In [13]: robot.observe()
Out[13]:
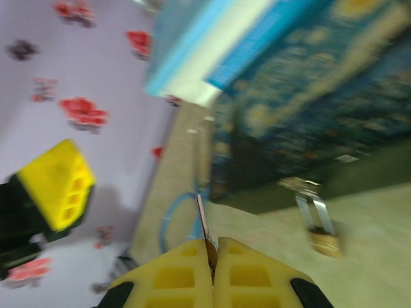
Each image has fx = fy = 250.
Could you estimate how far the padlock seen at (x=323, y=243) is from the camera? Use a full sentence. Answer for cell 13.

The distance from the camera to the padlock seen at (x=323, y=243) comes out to 9.6 inches.

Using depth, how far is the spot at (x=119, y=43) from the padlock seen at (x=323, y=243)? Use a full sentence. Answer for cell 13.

The segment joining the spot at (x=119, y=43) and the padlock seen at (x=323, y=243) has a length of 28.6 inches.

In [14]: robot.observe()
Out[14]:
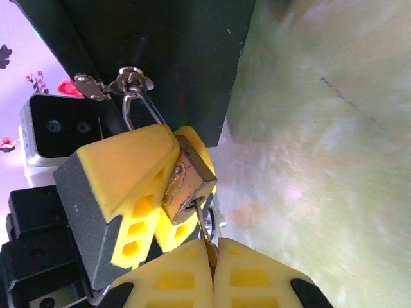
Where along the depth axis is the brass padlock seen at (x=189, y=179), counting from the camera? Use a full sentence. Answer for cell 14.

From where the picture was taken, the brass padlock seen at (x=189, y=179) is about 3.8 inches away.

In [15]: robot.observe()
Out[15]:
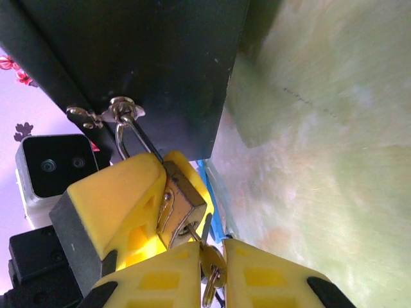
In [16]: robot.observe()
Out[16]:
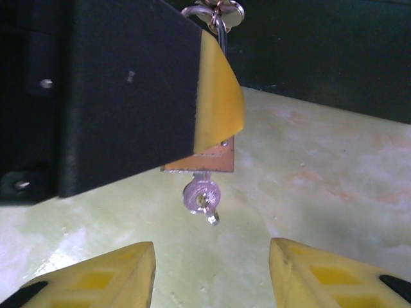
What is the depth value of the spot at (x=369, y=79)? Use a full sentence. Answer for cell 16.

The distance from the camera to the spot at (x=369, y=79) is 4.9 inches.

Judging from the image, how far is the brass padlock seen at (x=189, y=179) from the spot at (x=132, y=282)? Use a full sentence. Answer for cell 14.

The estimated distance from the spot at (x=132, y=282) to the brass padlock seen at (x=189, y=179) is 1.6 inches.

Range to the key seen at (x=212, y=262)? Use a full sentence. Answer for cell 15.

The key seen at (x=212, y=262) lies at roughly 3.1 inches from the camera.

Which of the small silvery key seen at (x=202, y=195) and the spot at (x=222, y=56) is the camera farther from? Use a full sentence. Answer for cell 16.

For the small silvery key seen at (x=202, y=195) versus the spot at (x=222, y=56), the deeper object is the small silvery key seen at (x=202, y=195).

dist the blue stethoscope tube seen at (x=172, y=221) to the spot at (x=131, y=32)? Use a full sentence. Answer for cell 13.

The 3D distance between the blue stethoscope tube seen at (x=172, y=221) and the spot at (x=131, y=32) comes to 22.3 inches.

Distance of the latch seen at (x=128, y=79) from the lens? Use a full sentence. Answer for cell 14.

The image puts the latch seen at (x=128, y=79) at a depth of 4.7 inches.

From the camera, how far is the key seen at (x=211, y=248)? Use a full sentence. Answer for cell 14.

The z-distance from the camera to the key seen at (x=211, y=248) is 3.3 inches.

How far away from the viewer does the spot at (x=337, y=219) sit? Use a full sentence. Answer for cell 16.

The spot at (x=337, y=219) is at a depth of 5.3 inches.

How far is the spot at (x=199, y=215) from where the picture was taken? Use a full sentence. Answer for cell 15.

In camera coordinates, the spot at (x=199, y=215) has a depth of 3.9 inches.

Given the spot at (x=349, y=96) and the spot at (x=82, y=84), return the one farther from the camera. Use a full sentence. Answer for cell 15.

Seen from the camera, of the spot at (x=349, y=96) and the spot at (x=82, y=84) the further one is the spot at (x=82, y=84).

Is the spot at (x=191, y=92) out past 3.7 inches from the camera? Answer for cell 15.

yes

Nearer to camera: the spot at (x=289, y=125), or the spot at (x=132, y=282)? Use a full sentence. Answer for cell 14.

Comparing the spot at (x=289, y=125) and the spot at (x=132, y=282), the smaller distance from the camera belongs to the spot at (x=132, y=282).

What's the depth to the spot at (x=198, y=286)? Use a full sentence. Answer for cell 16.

The spot at (x=198, y=286) is at a depth of 5.1 inches.

